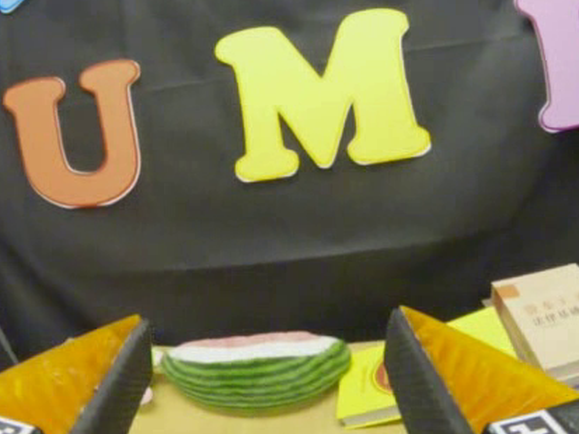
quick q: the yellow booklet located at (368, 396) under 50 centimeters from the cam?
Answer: no
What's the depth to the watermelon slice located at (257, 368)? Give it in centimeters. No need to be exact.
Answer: 63 centimeters
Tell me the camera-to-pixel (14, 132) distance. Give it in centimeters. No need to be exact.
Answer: 92 centimeters
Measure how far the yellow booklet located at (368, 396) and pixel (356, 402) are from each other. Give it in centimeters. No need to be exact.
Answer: 2 centimeters
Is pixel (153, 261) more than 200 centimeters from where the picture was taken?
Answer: no
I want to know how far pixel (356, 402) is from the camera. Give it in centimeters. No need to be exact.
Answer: 63 centimeters
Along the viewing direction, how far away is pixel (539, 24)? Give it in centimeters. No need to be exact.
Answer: 70 centimeters
